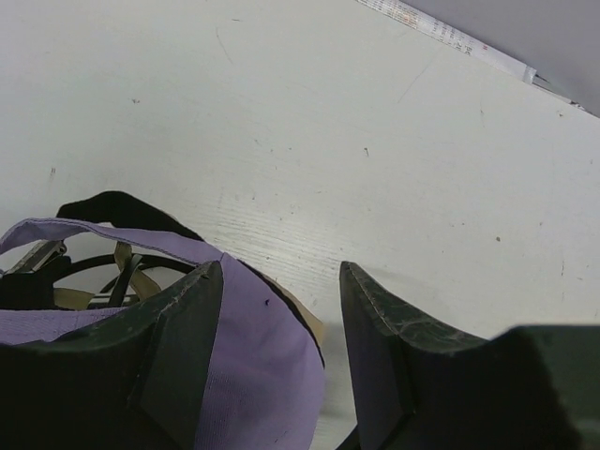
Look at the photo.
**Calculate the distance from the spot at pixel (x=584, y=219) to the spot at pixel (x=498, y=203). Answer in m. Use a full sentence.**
The real-world distance between the spot at pixel (x=584, y=219) and the spot at pixel (x=498, y=203) is approximately 0.149 m.

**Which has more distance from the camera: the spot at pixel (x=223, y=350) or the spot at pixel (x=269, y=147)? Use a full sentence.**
Comparing the spot at pixel (x=223, y=350) and the spot at pixel (x=269, y=147), the more distant object is the spot at pixel (x=269, y=147).

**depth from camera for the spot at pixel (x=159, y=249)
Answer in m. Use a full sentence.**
Along the camera's viewing axis, the spot at pixel (x=159, y=249) is 0.159 m out.

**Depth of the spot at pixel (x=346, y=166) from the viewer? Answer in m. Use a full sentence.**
The spot at pixel (x=346, y=166) has a depth from the camera of 0.411 m.

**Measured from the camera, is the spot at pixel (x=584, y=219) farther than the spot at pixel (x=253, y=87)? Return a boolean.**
True

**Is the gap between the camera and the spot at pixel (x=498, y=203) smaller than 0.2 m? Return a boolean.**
False

